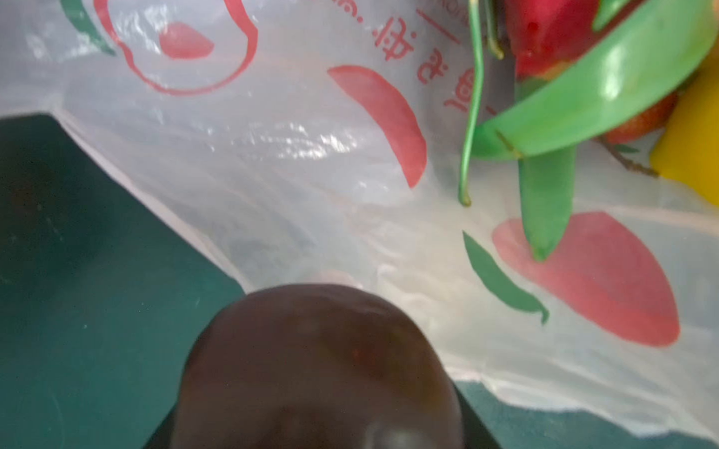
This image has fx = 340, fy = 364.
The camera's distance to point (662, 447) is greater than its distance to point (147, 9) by 115 millimeters.
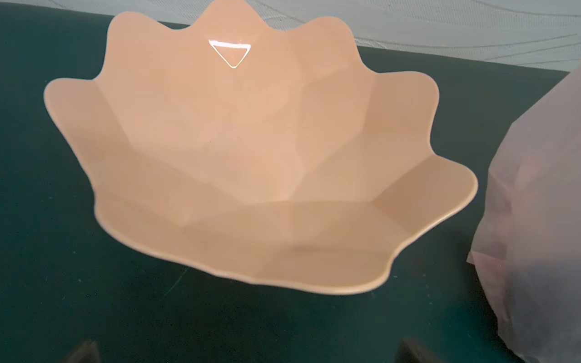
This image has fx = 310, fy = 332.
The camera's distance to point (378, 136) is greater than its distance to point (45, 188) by 72 millimeters.
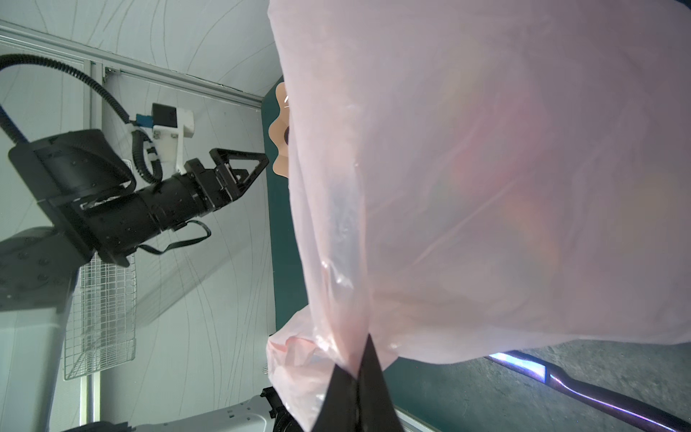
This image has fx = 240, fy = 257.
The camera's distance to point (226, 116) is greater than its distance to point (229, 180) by 442 millimeters.
